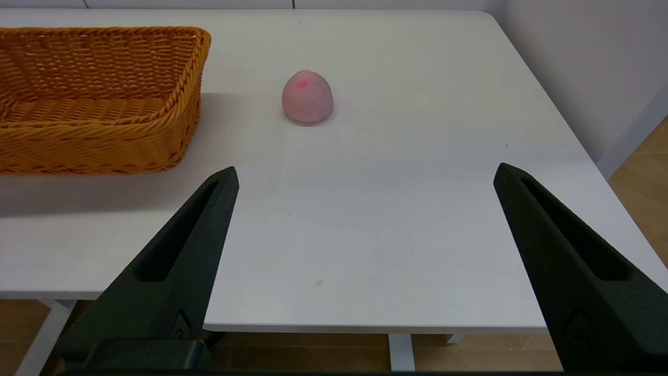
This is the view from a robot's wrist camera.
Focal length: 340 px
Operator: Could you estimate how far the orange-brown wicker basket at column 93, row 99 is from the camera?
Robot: 0.441 meters
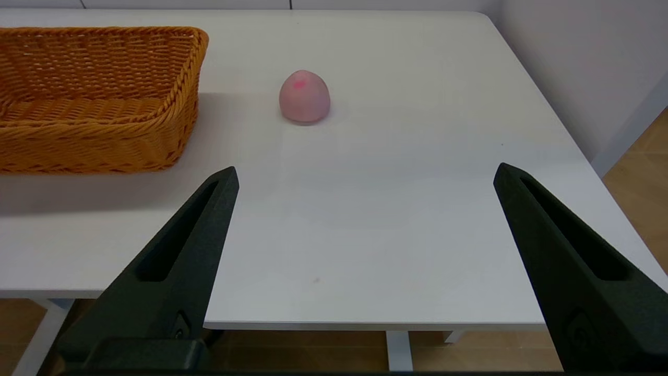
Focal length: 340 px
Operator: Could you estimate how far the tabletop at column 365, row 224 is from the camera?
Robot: 0.309 meters
